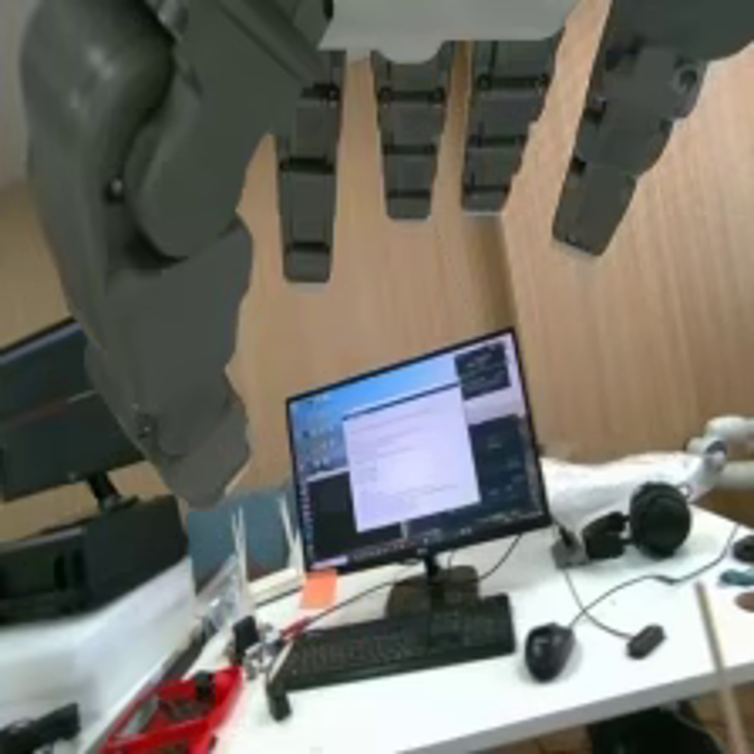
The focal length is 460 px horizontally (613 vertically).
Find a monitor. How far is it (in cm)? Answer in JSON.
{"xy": [425, 456], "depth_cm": 101.0}
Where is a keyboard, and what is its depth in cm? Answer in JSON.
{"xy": [483, 631], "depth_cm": 77.5}
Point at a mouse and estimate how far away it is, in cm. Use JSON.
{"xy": [546, 647], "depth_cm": 65.9}
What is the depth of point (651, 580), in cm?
82.0
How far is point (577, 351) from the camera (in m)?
1.824
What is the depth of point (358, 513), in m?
1.024
